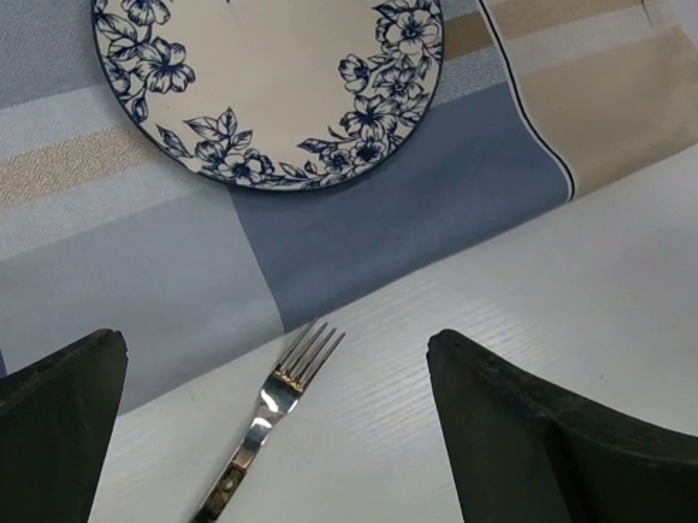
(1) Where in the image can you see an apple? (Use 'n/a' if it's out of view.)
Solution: n/a
(2) Locate a fork and estimate the distance from the camera (m). (Use 'n/a' if it's out of view.)
Solution: column 266, row 420, 0.335 m
